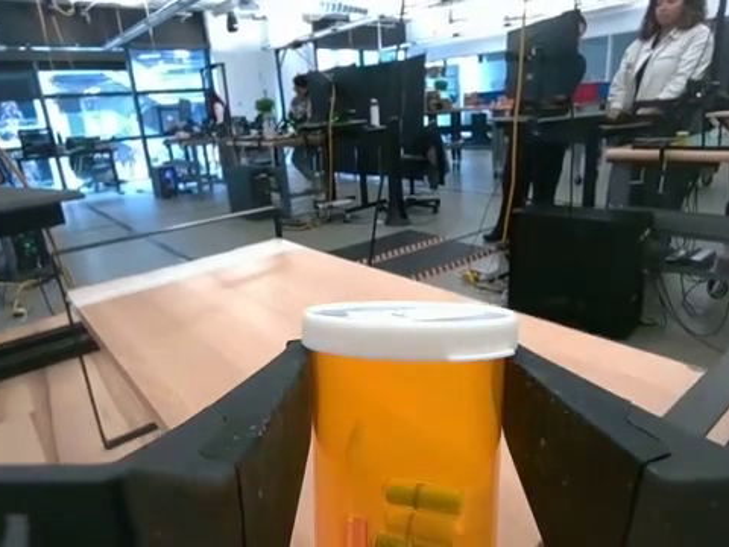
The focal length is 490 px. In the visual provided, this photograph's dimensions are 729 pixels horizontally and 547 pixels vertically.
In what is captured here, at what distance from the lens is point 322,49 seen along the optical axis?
208.61 inches

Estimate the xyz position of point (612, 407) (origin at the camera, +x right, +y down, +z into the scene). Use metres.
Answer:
(0.037, 0.020, 0.074)

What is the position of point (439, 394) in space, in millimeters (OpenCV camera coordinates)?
(13, 21, 87)

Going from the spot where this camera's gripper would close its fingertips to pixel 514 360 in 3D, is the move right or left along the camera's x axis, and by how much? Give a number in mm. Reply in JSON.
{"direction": "right", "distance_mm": 18}

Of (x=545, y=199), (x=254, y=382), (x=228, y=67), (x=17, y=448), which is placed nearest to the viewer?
(x=254, y=382)

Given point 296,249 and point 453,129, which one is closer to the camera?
point 296,249

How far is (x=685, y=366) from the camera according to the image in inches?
8.91

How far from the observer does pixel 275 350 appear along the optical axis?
0.274 metres

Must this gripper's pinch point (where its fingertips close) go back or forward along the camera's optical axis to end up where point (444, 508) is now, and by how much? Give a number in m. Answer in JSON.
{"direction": "back", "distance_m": 0.023}

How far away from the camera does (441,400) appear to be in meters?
0.087

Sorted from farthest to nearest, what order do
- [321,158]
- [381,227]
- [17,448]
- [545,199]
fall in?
[321,158] > [381,227] > [545,199] > [17,448]

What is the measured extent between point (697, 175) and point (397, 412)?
8.592 ft

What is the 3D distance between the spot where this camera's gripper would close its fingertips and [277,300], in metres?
0.247

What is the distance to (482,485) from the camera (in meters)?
0.090

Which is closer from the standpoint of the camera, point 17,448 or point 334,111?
point 17,448

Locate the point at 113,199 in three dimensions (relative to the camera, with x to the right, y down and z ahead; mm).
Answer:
(-2843, -834, 5556)

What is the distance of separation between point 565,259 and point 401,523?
233.9 centimetres

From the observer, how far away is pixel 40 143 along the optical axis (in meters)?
5.109

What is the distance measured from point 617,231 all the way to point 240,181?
12.107 ft

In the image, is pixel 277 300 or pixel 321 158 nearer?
pixel 277 300

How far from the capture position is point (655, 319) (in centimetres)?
231.6

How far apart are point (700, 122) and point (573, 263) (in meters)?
0.873

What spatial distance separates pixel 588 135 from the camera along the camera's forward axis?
2721 mm

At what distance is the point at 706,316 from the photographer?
2329 mm

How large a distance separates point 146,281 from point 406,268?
297.1 cm

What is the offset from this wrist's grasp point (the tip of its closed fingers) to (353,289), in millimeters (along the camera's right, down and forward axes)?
(-19, -8, 246)

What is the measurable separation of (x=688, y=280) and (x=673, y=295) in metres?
0.137
